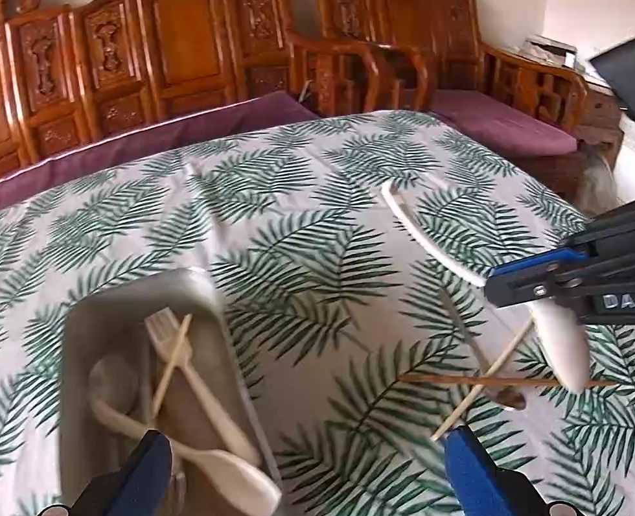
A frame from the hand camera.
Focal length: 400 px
1. is pixel [608, 407] further away than 10 centimetres from cam
Answer in JSON.
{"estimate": true}
2. In this image, which is closer: pixel [313, 140] or pixel [462, 24]? Answer in JSON.
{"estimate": "pixel [313, 140]"}
3. what is distance of pixel [540, 387] to the camera
Give it in centimetres. Answer in JSON.
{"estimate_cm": 27.0}
